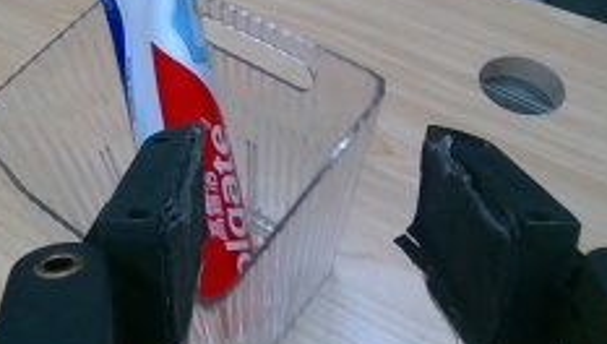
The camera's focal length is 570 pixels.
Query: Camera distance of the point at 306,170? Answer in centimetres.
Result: 23.4 cm
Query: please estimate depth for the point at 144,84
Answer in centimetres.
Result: 18.4 cm
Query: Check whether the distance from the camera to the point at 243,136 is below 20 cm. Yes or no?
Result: no
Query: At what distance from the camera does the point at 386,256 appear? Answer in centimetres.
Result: 27.3 cm
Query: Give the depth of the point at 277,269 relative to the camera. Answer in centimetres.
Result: 17.1 cm
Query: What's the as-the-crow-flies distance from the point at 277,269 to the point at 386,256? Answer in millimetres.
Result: 113 mm
